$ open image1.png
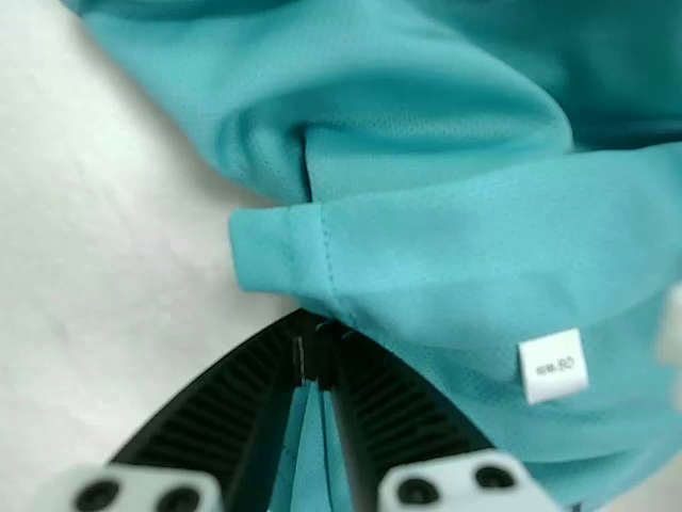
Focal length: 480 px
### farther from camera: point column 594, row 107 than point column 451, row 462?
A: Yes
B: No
A

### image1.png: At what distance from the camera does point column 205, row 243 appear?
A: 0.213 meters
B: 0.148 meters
B

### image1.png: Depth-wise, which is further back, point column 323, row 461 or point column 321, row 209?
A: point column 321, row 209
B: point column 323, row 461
B

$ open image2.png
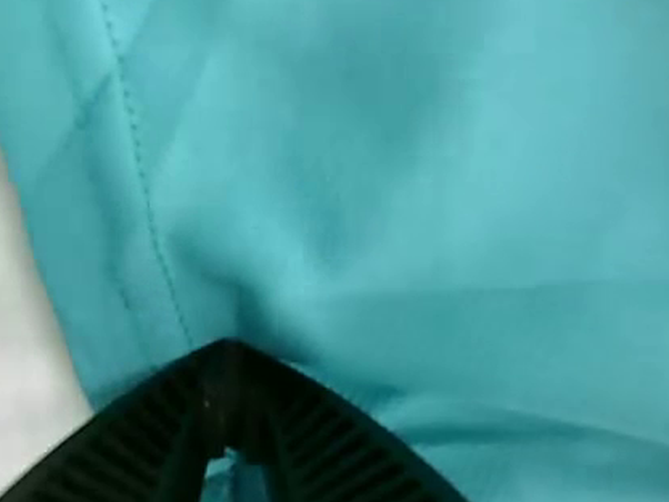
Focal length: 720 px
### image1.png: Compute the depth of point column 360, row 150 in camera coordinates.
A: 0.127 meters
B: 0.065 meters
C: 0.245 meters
A

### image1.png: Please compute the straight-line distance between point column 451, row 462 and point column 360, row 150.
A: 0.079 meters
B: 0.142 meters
A

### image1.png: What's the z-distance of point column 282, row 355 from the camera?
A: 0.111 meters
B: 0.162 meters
A

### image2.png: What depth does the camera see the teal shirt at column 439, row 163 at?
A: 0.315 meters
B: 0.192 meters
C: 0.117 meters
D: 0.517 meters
C

